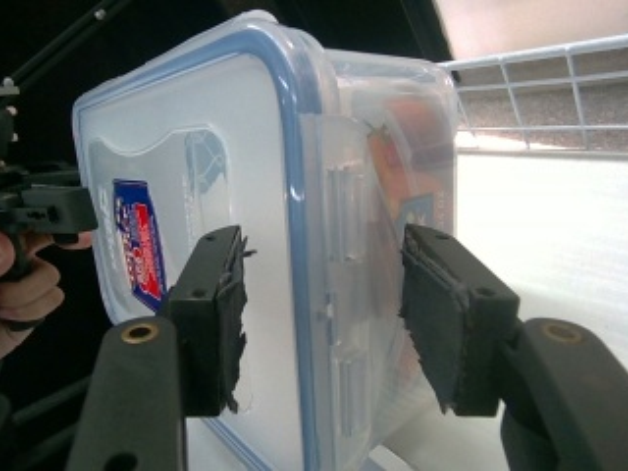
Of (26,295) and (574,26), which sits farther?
(574,26)

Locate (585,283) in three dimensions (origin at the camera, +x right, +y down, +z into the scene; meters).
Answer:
(0.215, 0.038, 0.351)

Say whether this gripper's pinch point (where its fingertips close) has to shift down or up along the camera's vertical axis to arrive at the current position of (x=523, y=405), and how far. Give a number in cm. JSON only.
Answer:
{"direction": "down", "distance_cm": 1.8}

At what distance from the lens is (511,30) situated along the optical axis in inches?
57.96

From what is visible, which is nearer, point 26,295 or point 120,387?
point 120,387

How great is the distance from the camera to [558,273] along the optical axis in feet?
1.206

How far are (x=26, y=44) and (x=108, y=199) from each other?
0.982m

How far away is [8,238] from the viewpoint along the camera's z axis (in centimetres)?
24.5

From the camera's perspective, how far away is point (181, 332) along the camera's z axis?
0.232ft

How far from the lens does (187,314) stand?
7.0 cm

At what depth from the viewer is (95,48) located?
102.6 centimetres

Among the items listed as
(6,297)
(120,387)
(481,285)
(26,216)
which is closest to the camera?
(120,387)

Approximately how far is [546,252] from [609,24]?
1308 mm

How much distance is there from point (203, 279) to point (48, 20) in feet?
3.882

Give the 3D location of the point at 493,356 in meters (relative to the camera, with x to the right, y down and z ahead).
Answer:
(0.030, 0.021, 0.074)

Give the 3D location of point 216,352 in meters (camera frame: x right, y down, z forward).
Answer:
(-0.017, 0.020, 0.072)

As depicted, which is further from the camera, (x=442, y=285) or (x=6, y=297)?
(x=6, y=297)

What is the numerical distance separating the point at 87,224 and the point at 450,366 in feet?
0.691

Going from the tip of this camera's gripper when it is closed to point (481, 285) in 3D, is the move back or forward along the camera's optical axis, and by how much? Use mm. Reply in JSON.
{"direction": "back", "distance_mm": 36}

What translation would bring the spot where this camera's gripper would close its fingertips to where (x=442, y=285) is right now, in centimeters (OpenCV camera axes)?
(2.3, 0.1, -3.0)

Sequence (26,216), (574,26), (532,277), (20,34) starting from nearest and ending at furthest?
(26,216), (532,277), (20,34), (574,26)

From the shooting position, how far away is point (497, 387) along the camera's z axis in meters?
0.075

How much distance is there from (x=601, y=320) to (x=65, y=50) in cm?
114.3

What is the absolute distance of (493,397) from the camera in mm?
77

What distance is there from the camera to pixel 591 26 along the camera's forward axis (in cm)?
134.2

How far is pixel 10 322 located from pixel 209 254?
0.933 ft

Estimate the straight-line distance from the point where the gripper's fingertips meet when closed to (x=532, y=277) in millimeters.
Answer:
324
